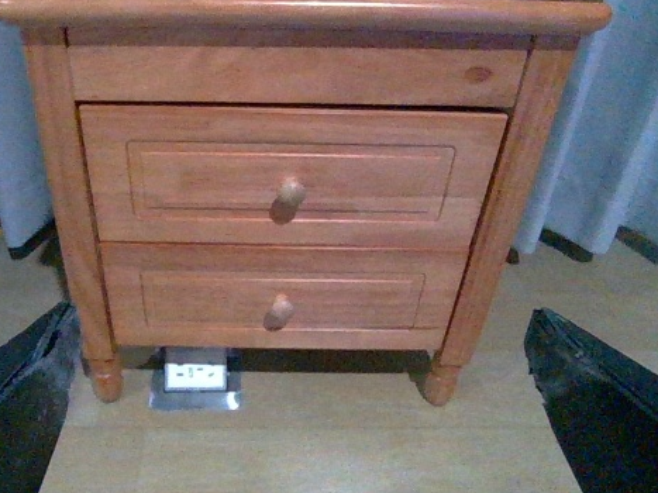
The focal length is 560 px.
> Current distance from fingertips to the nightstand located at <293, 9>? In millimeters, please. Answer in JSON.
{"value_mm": 334}
